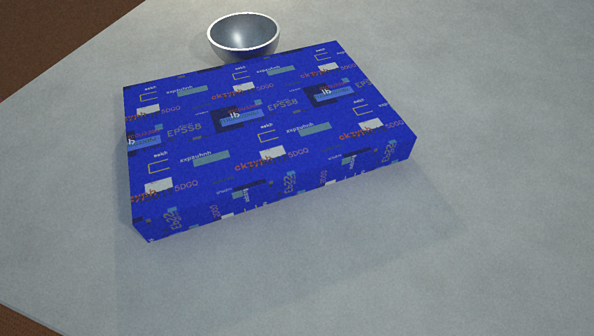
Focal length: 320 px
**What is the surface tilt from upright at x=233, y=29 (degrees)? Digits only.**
21

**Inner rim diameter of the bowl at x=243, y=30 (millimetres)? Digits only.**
81

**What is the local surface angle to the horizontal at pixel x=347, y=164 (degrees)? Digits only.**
90

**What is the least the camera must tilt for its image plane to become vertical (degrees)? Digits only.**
52

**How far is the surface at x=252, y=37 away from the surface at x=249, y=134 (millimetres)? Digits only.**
198

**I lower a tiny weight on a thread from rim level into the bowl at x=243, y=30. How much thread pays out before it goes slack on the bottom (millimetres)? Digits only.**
38

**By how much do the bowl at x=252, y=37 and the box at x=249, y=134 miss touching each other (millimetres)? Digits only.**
5

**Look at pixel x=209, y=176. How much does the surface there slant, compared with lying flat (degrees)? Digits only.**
0

